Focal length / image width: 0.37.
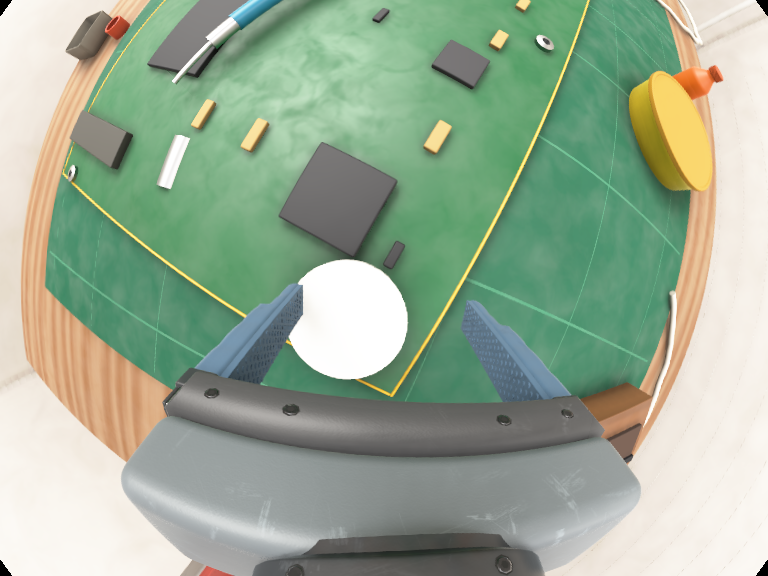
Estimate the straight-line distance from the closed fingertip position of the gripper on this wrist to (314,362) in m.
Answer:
0.08

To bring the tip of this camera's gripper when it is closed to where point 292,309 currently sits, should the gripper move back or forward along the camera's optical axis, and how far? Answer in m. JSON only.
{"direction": "back", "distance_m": 0.032}

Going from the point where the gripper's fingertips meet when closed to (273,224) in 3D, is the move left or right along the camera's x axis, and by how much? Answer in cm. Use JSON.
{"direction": "left", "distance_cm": 10.5}

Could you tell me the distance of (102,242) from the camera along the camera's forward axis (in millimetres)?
250

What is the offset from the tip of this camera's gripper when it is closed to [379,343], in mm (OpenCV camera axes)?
(-4, 31, 21)

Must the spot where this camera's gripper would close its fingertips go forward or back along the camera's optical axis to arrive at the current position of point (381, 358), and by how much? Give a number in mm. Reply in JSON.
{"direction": "forward", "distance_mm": 23}

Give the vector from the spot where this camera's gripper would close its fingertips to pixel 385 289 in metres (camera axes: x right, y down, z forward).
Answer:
(0.001, -0.013, 0.015)

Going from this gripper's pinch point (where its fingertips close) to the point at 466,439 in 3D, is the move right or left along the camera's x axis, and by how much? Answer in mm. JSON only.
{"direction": "right", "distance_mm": 20}

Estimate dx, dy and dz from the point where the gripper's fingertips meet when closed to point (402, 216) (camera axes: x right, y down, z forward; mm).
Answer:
(16, -80, 45)

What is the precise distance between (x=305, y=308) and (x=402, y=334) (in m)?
0.08

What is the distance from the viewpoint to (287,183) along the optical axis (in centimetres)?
24.4

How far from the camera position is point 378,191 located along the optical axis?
0.779 feet

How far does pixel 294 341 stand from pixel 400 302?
94mm

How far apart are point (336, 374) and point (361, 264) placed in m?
0.10

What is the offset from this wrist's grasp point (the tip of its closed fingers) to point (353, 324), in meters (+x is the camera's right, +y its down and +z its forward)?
(-0.025, 0.015, 0.018)

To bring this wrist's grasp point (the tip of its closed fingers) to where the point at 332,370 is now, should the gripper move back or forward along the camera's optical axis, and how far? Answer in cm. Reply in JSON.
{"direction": "forward", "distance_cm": 2.3}

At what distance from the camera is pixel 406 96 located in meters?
0.24

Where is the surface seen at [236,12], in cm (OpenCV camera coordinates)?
(-16.0, -29.8, 17.1)

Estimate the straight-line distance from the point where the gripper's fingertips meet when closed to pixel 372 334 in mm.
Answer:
32

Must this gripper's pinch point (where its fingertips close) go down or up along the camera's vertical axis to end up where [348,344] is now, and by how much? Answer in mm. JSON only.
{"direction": "down", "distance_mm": 32}
